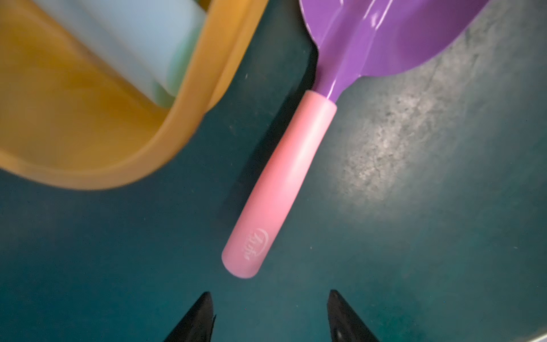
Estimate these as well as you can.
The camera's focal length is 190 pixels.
> Could the gripper sweep through the whole left half of the photo and hit the purple shovel?
no
> If someone pokes the right side of the pink handle from the camera's perspective, does it slide closer or farther with respect to the purple shovel?
farther
